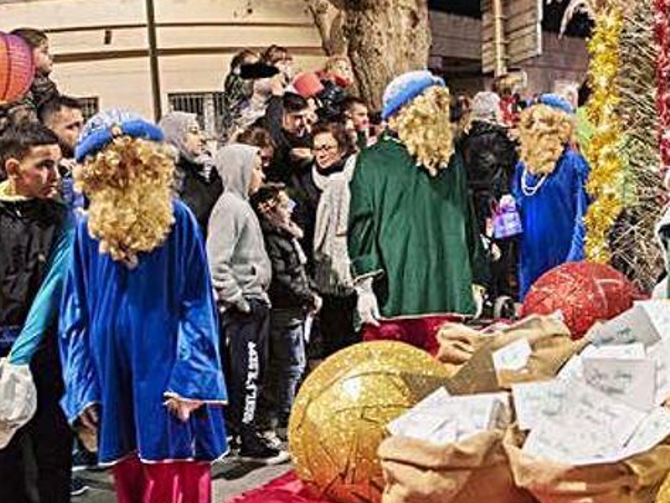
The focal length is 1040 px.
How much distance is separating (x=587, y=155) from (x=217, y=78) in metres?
13.1

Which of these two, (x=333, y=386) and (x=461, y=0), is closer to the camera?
(x=333, y=386)

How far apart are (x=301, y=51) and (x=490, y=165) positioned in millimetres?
10514

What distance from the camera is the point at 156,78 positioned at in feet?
40.3

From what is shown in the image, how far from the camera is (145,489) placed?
372cm

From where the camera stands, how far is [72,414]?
11.9 feet

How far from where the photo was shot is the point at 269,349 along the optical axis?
592cm

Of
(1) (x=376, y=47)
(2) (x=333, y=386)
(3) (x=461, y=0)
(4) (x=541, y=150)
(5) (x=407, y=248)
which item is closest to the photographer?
(2) (x=333, y=386)

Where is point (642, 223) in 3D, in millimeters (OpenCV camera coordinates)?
(1717, -157, 5690)

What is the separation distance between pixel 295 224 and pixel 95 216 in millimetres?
2902

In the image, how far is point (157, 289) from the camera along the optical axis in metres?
3.60

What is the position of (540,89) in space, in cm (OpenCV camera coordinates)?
(427, -336, 2128)

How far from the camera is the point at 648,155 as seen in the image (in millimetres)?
5714

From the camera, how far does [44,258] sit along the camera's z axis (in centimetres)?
404

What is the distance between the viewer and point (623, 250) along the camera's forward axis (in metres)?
5.66

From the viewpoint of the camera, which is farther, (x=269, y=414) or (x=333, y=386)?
(x=269, y=414)

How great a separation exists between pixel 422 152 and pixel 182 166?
1.44 metres

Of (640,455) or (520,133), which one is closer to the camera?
(640,455)

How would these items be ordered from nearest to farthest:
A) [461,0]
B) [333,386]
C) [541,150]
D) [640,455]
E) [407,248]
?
[640,455], [333,386], [407,248], [541,150], [461,0]

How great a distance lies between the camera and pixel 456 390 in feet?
8.88

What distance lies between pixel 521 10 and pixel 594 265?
9.26 m

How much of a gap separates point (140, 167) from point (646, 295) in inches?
105

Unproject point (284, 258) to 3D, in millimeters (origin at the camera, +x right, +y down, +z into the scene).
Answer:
(-280, 39, 5793)
